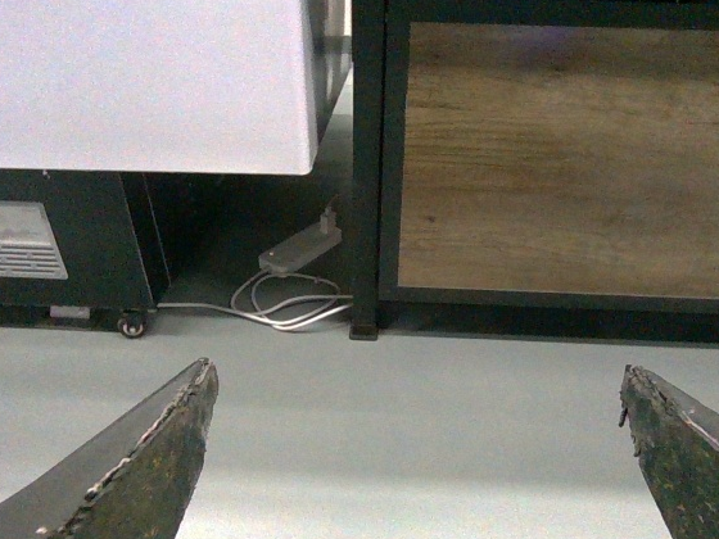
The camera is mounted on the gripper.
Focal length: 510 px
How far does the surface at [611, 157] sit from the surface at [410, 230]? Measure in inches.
12.2
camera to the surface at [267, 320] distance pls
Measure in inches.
38.5
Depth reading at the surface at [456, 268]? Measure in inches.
32.7
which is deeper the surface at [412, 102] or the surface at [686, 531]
surface at [412, 102]
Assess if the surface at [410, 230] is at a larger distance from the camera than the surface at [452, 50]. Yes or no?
Yes.
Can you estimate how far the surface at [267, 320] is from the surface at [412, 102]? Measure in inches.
19.4
